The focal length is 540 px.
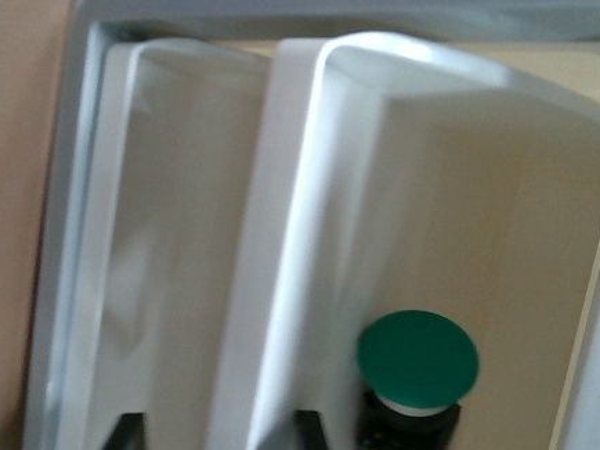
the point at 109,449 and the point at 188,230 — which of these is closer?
the point at 109,449

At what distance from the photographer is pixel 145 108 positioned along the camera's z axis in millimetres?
157

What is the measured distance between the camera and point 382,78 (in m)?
0.129

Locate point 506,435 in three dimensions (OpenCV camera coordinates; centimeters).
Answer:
(8.8, 9.0, 23.5)

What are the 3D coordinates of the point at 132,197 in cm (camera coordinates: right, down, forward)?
(-5.1, -0.8, 15.9)

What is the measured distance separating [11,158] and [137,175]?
0.118 ft

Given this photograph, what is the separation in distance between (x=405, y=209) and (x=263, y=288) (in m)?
0.082

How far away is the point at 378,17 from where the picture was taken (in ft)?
0.374

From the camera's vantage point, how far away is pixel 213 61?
15.6cm

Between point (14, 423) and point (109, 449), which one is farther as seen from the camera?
point (14, 423)

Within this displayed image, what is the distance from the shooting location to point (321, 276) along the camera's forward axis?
136 millimetres

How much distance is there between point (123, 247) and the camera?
160 millimetres

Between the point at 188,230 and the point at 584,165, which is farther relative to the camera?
the point at 584,165

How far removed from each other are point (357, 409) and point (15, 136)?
0.141 m

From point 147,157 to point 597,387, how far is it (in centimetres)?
12.8

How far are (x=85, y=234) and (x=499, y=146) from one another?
152 mm

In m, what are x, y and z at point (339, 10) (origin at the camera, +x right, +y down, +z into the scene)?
(0.008, -0.046, 0.116)

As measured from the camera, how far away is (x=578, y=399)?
0.301 ft

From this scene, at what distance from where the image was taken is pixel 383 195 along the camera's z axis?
16.4 centimetres

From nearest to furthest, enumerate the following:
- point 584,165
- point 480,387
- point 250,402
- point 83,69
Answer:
point 250,402 < point 83,69 < point 584,165 < point 480,387

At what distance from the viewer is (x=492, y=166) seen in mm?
215

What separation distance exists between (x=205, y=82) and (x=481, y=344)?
0.533ft

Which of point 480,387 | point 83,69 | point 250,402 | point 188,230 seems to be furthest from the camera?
point 480,387
